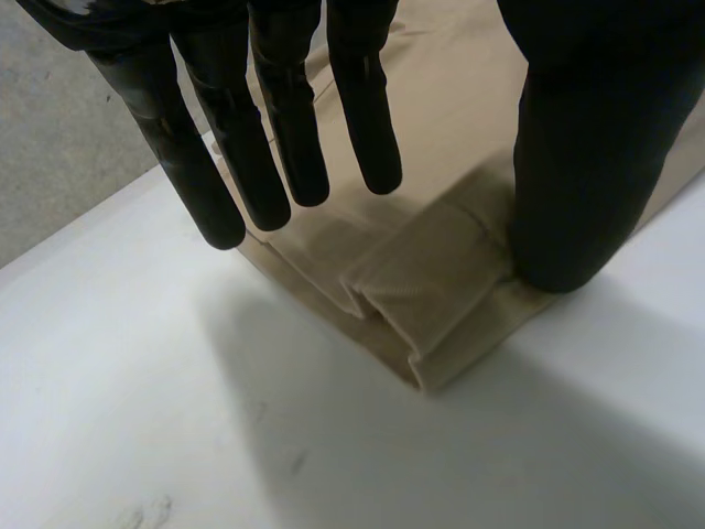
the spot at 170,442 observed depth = 27 centimetres
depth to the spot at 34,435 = 31 centimetres
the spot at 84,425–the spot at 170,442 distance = 8 centimetres
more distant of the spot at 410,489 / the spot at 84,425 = The spot at 84,425
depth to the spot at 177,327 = 35 centimetres
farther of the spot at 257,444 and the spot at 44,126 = The spot at 44,126
